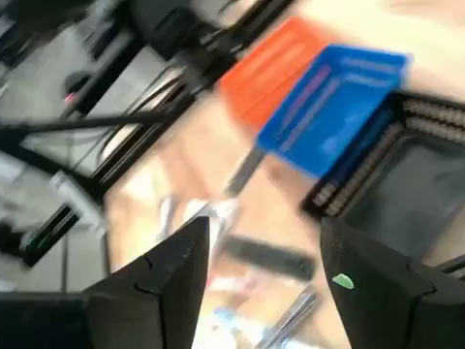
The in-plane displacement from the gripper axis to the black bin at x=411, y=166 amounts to 0.16 m right and 0.05 m down.
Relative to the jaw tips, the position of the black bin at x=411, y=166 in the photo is higher.
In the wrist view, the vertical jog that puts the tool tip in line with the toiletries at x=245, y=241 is 0.16 m down.
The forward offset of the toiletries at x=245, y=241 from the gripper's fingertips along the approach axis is 0.25 m.
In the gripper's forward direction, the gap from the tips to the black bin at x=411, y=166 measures 0.20 m.
